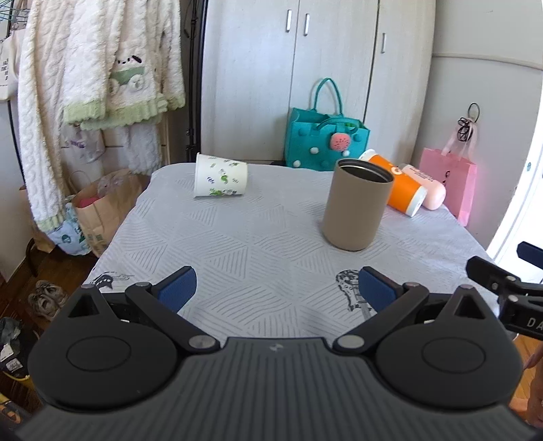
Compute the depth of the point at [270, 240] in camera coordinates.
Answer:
32.0 cm.
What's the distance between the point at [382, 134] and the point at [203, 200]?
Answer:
Somewhere around 100.8 cm.
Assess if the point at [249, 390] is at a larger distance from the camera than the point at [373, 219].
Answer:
no
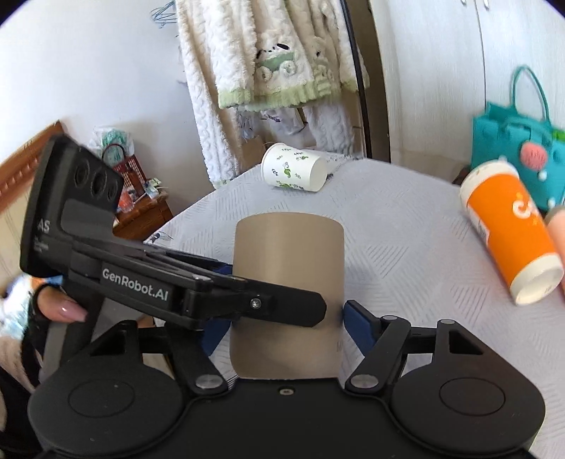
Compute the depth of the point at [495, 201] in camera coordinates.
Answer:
19.1 cm.
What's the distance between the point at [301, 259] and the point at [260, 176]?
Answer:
Somewhere around 35.3 cm.
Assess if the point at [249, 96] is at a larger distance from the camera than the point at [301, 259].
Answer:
yes
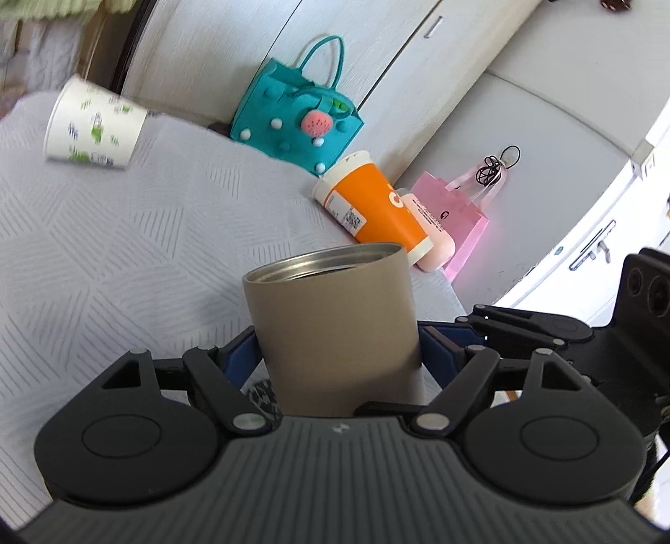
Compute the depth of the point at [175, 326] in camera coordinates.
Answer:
16.1 cm.
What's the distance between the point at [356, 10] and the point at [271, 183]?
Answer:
Somewhere around 70.2 cm.
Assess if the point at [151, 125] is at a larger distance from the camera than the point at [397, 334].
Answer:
yes
